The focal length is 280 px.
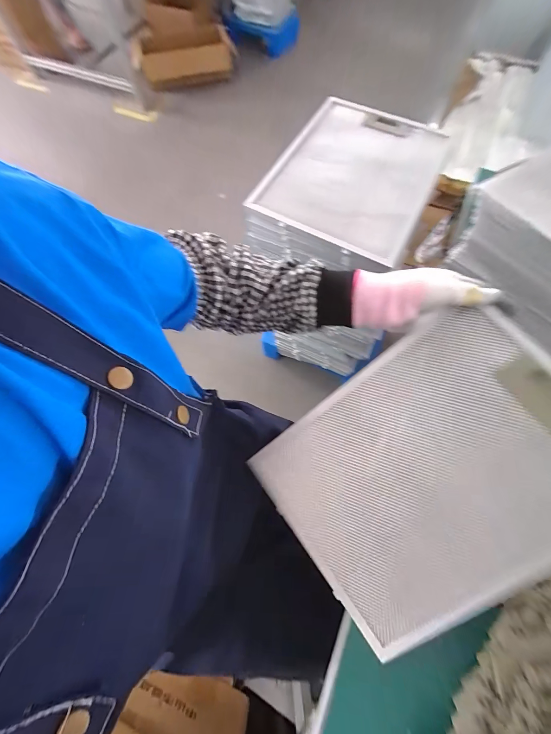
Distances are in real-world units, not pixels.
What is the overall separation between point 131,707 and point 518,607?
0.655 m

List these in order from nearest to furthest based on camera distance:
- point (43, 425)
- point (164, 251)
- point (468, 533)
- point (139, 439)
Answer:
point (43, 425), point (139, 439), point (164, 251), point (468, 533)

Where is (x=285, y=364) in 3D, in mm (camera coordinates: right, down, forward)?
(43, -9, 1272)

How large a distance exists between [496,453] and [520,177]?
35.6 centimetres

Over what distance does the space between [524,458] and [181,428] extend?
0.340 m

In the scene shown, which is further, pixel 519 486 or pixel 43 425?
pixel 519 486

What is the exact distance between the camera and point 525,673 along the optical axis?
0.269 metres

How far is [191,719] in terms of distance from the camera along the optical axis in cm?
52.1

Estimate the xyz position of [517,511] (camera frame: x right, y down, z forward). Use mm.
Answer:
(248, 148, 290)

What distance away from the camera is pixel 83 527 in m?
0.167

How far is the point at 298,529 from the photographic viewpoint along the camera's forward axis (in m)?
0.354

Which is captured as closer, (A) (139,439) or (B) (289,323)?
(A) (139,439)

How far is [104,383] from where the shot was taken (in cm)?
18.6

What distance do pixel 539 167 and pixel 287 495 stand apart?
0.528 meters

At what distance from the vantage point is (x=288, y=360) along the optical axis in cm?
126.2

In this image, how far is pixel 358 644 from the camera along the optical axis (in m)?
0.473

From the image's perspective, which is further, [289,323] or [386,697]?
[386,697]

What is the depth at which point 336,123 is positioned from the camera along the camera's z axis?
0.550 meters

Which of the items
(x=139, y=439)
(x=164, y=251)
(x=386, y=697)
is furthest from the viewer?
(x=386, y=697)

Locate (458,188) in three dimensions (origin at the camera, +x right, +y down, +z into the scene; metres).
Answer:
(0.921, -0.898, 1.425)

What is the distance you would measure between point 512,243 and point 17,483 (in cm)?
52.8

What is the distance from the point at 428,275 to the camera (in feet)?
0.966
